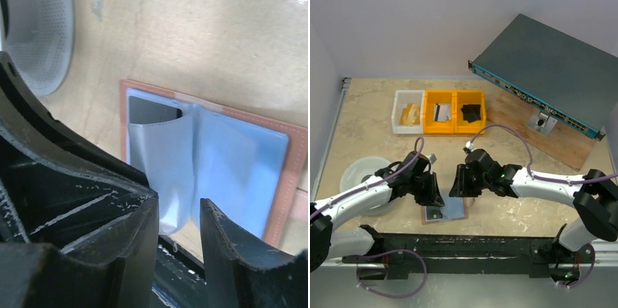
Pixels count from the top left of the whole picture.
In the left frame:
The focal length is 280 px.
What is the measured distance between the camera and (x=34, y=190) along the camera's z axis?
0.475 ft

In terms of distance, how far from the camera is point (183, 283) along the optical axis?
27.7cm

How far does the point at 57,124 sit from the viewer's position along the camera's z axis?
16.6 centimetres

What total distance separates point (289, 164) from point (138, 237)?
120 millimetres

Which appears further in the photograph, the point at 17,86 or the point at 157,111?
the point at 157,111

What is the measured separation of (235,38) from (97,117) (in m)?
0.167

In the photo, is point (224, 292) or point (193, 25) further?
point (193, 25)

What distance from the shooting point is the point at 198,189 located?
21.8 cm

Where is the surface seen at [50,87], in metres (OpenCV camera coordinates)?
(-0.116, -0.075, 0.328)

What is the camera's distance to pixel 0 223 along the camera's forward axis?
133 millimetres

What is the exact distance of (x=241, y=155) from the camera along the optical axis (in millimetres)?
183

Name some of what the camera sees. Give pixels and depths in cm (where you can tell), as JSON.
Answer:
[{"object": "pinkish-tan card holder", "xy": [292, 168], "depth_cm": 16.6}, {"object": "pale blue plastic sleeve", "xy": [167, 165]}, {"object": "white disc", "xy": [36, 45], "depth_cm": 32.0}]

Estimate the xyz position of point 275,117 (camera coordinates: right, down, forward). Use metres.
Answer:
(0.075, -0.023, 0.165)

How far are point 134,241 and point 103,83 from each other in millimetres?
208

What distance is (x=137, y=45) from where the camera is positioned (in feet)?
0.733

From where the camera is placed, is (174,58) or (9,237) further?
(174,58)

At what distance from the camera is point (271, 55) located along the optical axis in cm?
15.6

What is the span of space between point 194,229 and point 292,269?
22.3 cm
